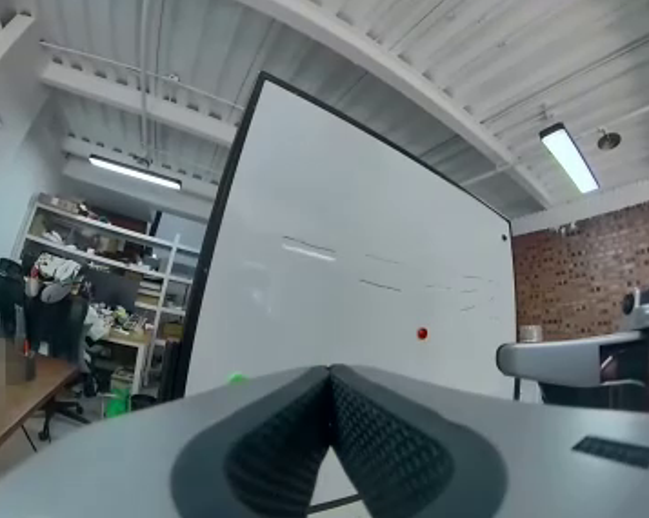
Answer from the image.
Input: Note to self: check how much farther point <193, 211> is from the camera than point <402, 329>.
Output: Approximately 4.27 m.
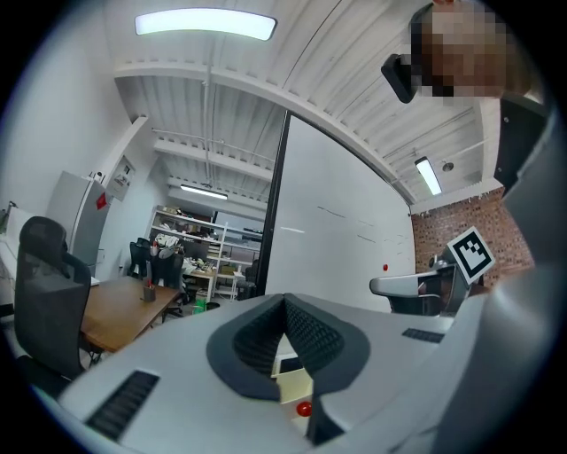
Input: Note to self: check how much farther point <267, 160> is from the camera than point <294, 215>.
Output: Approximately 2.51 m.
